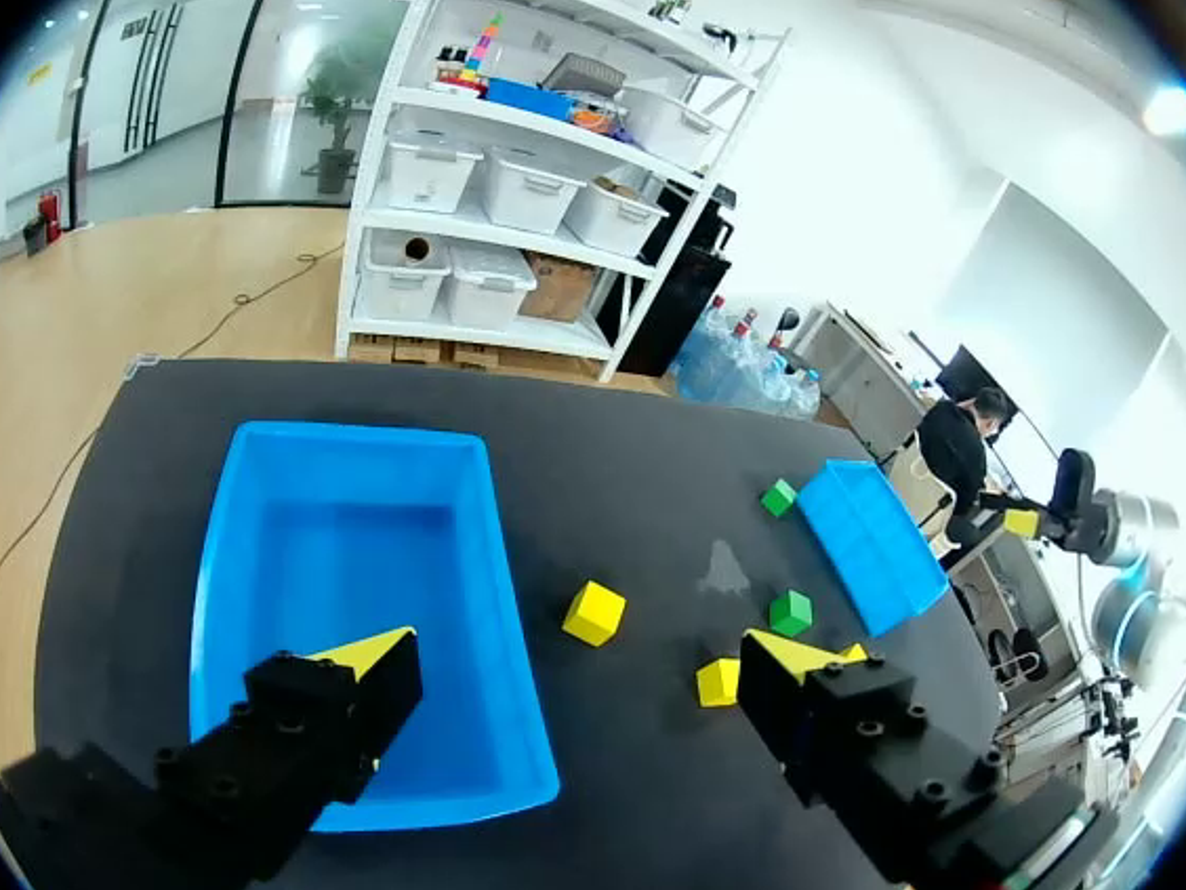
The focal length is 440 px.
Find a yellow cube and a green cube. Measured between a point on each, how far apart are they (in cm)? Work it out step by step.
Yellow cube: pixel (591, 621), depth ≈ 28.4 cm
Green cube: pixel (793, 613), depth ≈ 36.1 cm
Gap across the image ≈ 19.3 cm
Depth gap = 36.1 - 28.4 = 7.7 cm
Straight-line distance = √(gap across the image² + depth gap²) = √(19.3² + 7.7²) = 20.8 cm
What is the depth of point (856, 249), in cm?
224.6
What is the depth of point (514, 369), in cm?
172.9
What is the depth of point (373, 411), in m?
0.359
